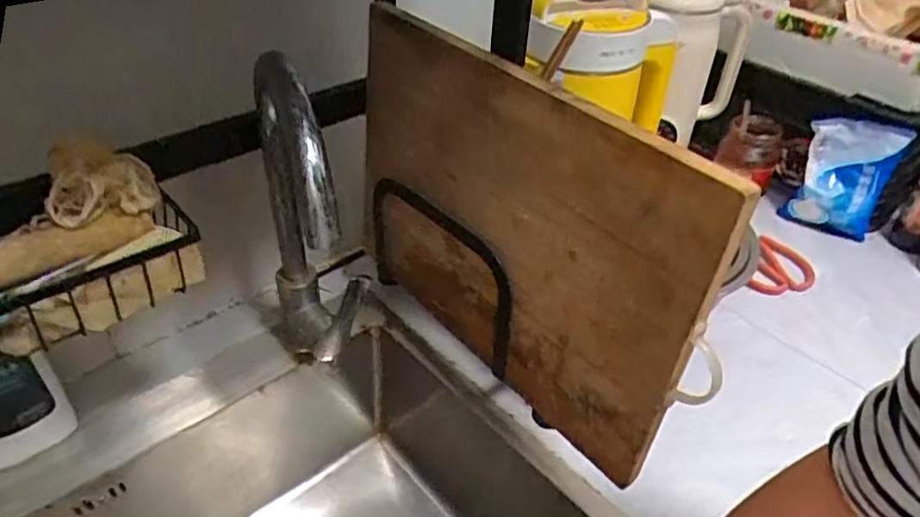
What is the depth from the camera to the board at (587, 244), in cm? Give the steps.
Edges: (369, 6), (757, 203)
Physical size parallel to the image plane ≈ 35.6 cm
Size in pixels = √((757 − 369)² + (203 − 6)²) = 435 px
Focal length ≈ 650 px
Distance from the camera = focal length × physical size / size in pixels = 650 × 35.6 / 435 = 53.2 cm
